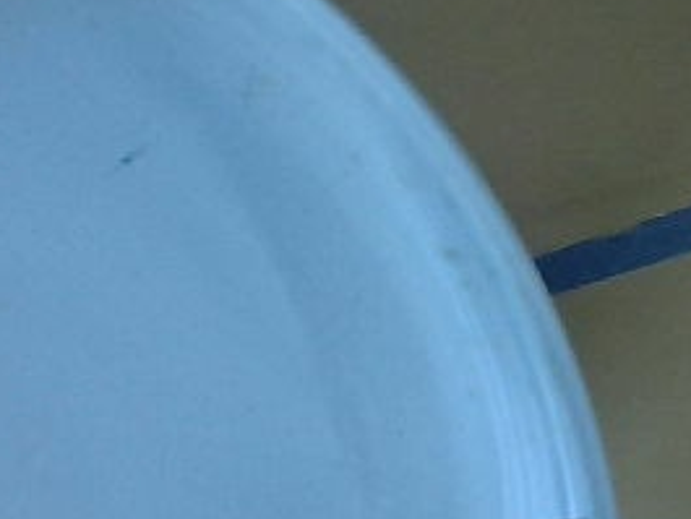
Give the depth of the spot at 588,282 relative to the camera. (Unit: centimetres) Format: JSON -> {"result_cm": 26.5}
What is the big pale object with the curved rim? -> It looks like a round plate or a similar shallow dish, only part of which is in view.
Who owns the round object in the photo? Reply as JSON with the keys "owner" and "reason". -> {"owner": null, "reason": "The photo doesn't show who the round object belongs to."}
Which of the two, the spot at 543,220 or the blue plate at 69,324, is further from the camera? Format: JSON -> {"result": "spot at 543,220"}
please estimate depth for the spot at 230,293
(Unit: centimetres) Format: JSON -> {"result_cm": 18.2}
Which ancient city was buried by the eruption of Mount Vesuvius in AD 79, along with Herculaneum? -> Pompeii
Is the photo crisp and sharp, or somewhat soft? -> The photo is somewhat soft and grainy, without much fine detail.
